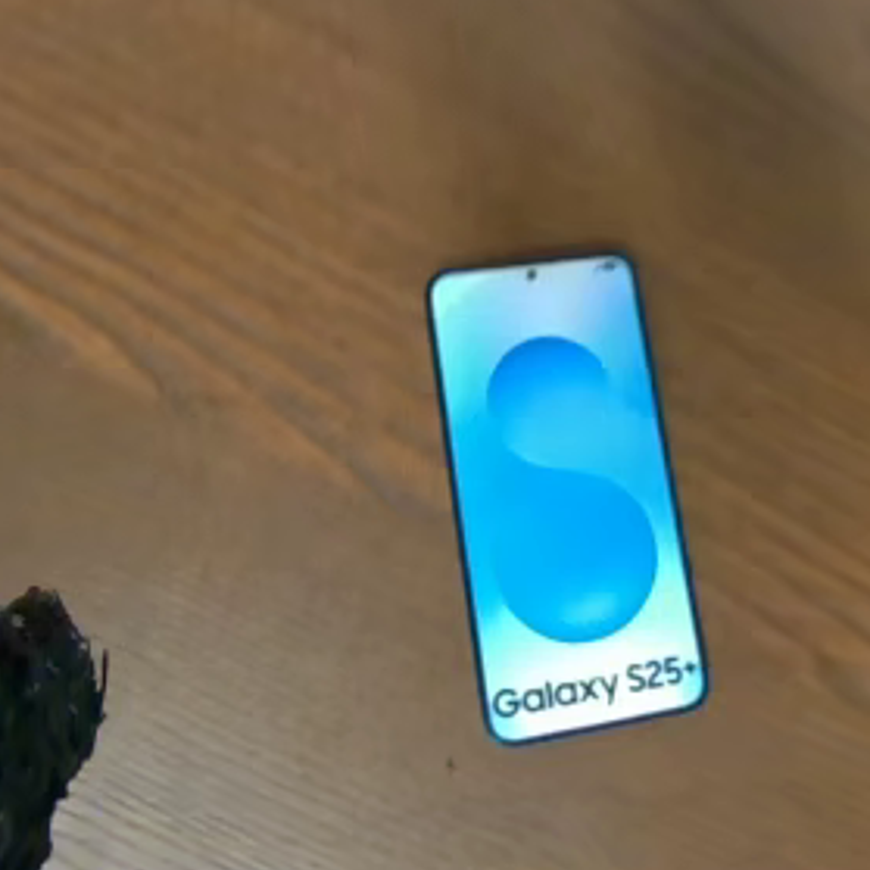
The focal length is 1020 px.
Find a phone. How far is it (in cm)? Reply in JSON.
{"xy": [575, 562], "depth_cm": 33.4}
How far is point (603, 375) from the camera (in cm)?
35.0
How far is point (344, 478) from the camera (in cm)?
33.4
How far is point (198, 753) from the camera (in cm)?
30.7
